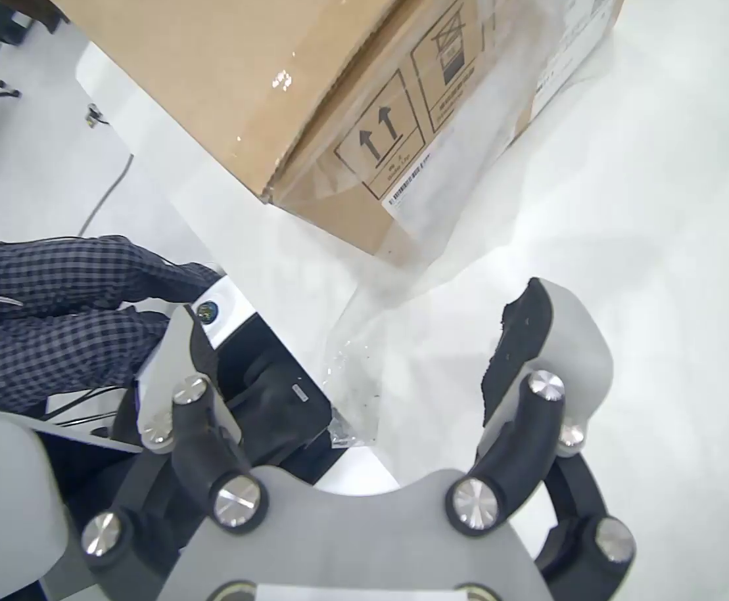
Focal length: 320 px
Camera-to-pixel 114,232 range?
125.0 cm
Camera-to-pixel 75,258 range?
63.1 cm
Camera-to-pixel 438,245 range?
24.2 cm
